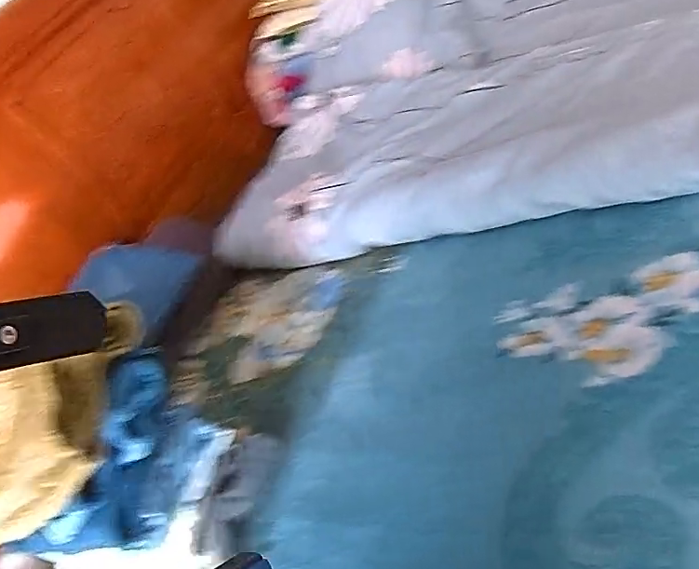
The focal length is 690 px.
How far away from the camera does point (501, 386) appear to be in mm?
605

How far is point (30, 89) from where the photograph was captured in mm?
1088

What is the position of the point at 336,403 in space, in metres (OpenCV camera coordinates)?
(-0.015, 0.126, 0.735)

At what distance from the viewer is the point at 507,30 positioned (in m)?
1.098

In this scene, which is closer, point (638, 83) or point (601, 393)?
point (601, 393)

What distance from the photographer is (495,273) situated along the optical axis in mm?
725

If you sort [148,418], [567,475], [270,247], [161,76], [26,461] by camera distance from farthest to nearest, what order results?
[161,76], [270,247], [148,418], [26,461], [567,475]

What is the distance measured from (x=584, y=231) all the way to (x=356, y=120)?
0.500 meters

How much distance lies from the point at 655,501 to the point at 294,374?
1.590 feet

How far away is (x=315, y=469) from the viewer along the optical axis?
2.217 feet

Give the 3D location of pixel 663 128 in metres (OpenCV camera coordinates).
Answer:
(0.309, -0.169, 0.646)

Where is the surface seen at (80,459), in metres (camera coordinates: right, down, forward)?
(-0.233, 0.136, 0.546)

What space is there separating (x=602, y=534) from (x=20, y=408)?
531mm

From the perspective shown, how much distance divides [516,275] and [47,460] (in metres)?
0.487

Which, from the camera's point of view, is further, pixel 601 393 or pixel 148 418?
pixel 148 418

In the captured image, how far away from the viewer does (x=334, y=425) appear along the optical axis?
0.708 metres

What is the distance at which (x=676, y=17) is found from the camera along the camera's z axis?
802mm

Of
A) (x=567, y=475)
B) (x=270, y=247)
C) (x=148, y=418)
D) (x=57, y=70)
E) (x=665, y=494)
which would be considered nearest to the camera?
(x=665, y=494)

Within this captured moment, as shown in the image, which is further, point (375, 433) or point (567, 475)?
point (375, 433)

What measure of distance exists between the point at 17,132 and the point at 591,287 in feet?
3.089

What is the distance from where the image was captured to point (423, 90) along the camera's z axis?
1.035 m

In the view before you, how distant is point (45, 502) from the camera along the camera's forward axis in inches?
22.65

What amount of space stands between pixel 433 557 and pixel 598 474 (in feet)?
0.480
